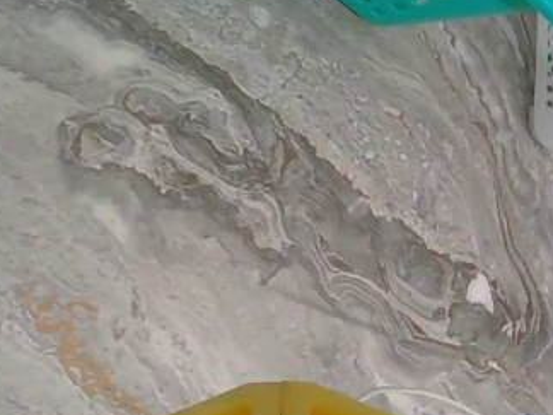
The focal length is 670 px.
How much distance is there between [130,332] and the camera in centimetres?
23.8

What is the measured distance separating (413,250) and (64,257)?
0.169 metres

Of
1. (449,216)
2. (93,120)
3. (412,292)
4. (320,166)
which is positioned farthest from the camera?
(449,216)

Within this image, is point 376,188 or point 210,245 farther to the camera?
point 376,188

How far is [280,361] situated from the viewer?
27.2 centimetres

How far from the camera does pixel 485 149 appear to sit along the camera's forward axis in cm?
36.9

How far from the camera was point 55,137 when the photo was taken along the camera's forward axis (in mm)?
232

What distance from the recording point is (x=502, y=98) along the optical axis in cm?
38.6

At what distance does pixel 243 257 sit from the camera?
0.882ft

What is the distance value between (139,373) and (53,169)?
0.077 m

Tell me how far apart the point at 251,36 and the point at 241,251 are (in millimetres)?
94

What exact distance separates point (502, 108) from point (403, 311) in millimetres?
145

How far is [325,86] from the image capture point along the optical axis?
30.8cm

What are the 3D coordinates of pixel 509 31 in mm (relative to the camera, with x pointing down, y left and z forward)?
(-107, -141, 401)

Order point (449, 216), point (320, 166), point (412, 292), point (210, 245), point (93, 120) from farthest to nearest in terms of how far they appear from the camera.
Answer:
1. point (449, 216)
2. point (412, 292)
3. point (320, 166)
4. point (210, 245)
5. point (93, 120)

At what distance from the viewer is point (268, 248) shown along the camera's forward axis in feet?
0.908

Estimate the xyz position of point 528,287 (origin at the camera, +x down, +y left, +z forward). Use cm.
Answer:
(4.4, -13.8, 37.2)

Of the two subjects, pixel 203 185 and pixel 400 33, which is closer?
pixel 203 185

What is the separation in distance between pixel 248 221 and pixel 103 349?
7.7 centimetres

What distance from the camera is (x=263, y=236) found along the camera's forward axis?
0.907 feet

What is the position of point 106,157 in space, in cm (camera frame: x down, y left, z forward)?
(-1.8, 6.2, 24.2)

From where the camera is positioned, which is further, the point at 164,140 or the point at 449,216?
the point at 449,216

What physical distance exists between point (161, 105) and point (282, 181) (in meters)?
0.062
